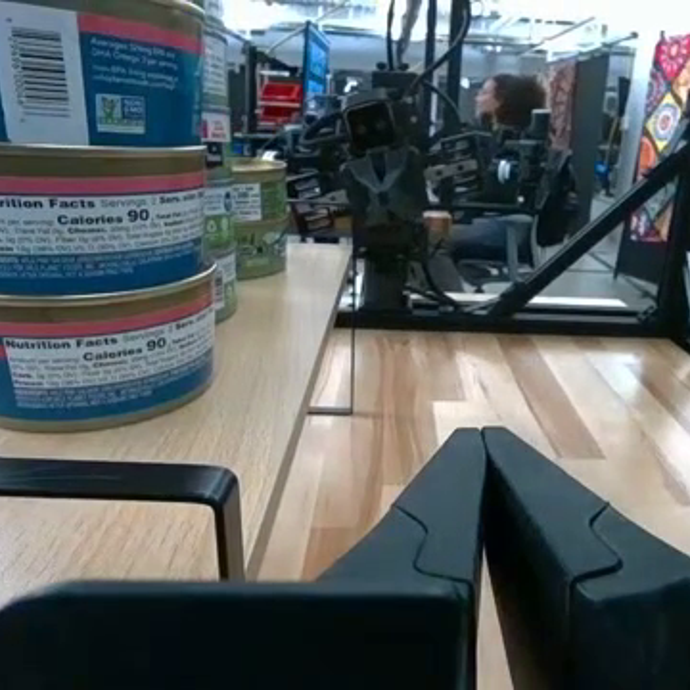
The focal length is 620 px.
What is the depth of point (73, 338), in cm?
17.5
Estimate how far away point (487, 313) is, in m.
0.776
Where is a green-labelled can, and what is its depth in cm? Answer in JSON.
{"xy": [257, 184], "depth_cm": 36.3}
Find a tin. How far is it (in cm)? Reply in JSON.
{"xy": [94, 361], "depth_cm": 18.0}
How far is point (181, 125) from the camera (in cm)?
18.2
